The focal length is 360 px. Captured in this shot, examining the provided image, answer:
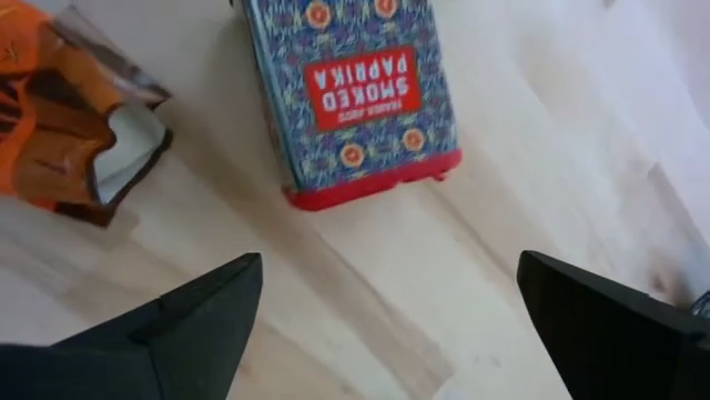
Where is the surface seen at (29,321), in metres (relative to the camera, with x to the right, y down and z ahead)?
(-0.127, 0.045, 0.137)

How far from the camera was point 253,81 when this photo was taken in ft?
0.487

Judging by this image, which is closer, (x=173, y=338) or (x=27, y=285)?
(x=173, y=338)

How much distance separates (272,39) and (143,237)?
0.314ft

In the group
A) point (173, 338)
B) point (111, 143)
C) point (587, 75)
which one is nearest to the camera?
point (173, 338)

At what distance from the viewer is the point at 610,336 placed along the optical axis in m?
0.072

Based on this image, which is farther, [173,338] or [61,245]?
[61,245]

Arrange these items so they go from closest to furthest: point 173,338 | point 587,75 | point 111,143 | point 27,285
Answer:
point 173,338
point 111,143
point 27,285
point 587,75

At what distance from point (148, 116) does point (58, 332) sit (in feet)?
0.317

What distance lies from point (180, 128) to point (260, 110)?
0.032 m

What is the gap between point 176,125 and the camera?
0.467ft

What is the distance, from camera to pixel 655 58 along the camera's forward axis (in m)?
0.203

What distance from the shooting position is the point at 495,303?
0.196 meters

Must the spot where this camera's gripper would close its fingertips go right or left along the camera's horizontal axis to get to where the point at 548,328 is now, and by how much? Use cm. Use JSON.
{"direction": "right", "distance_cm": 3.9}

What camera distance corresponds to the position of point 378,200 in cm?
17.0

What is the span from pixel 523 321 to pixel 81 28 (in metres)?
0.246

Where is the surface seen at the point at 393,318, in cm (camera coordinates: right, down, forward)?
(1.8, 5.7, 18.0)

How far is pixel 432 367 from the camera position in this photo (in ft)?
0.623

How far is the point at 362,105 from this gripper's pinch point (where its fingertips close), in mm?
51

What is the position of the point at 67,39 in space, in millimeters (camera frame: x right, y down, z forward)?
(-87, -49, 107)

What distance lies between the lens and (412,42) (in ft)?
0.382

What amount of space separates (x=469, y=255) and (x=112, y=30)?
0.184 m

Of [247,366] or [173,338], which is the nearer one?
[173,338]

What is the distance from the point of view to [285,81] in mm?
107

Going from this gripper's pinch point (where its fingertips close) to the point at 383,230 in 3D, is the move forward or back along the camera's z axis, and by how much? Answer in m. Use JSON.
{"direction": "forward", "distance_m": 0.063}

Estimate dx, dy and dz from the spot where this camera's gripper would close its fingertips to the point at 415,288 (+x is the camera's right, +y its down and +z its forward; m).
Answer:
(0.019, 0.024, 0.072)

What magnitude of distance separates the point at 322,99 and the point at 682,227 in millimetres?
254
